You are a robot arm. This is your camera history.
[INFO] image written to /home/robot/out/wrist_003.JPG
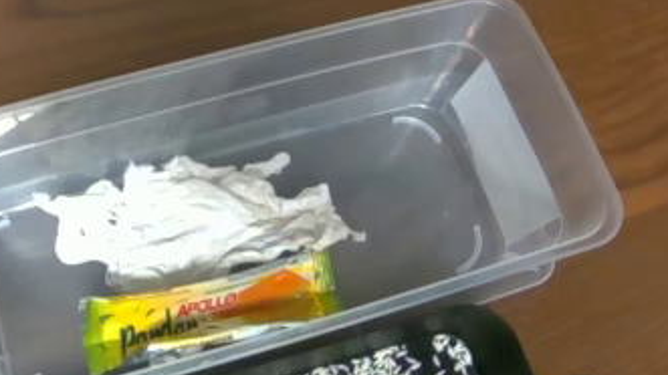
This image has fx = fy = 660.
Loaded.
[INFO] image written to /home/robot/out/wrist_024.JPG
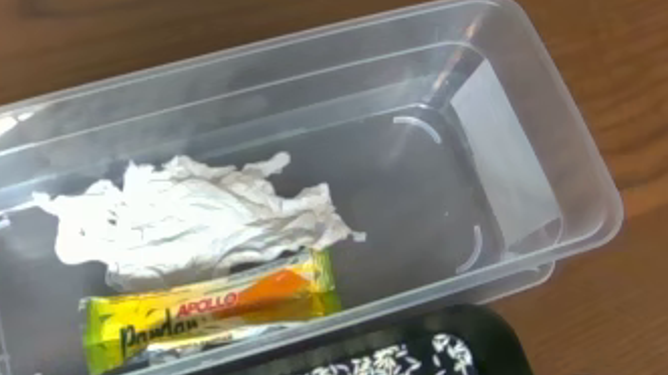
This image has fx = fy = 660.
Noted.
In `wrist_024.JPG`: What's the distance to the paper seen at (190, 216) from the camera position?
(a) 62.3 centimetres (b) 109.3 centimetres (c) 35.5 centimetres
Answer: c
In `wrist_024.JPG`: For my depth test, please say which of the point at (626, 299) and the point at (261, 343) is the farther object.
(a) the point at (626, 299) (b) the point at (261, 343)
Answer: a
